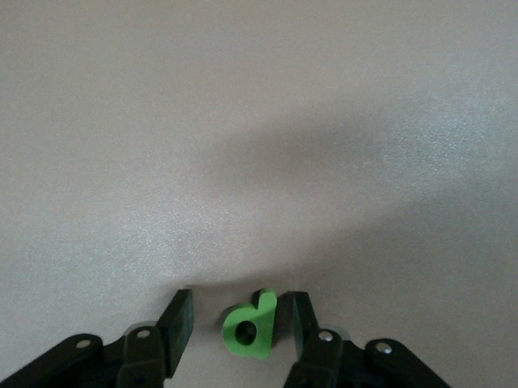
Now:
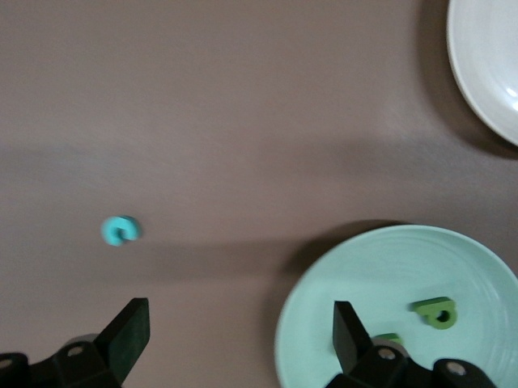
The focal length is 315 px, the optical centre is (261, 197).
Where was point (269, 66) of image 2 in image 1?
[474, 66]
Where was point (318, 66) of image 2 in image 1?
out of view
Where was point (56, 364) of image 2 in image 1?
on the gripper
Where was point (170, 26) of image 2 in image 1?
[306, 59]
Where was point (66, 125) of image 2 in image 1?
[190, 258]
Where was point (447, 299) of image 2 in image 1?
out of view
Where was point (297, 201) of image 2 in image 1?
out of view
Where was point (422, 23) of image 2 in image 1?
out of view
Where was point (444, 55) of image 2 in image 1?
out of view
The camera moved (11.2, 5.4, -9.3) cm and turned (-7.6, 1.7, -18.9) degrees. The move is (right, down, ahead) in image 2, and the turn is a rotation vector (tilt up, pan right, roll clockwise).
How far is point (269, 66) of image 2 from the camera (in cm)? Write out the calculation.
Same point in image 1: (474, 66)
Lens distortion: small
Without the rotation = (474, 66) rotated by (7.6, -1.7, 18.9) degrees = (509, 97)
Shift in x = 509 - 269 = 240 px
Pixels from centre = 509 - 261 = 248 px
Depth = (focal length * move right - pixels from centre * move ahead) / shift = (315 * 11.2 - 248 * (-9.3)) / 240 = (3528 - (-2306.4)) / 240 = 5834.4 / 240 = 24.3 cm
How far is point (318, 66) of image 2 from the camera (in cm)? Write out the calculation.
Same point in image 1: out of view, so can't triangulate
Depth by eye ≈ 24.1 cm
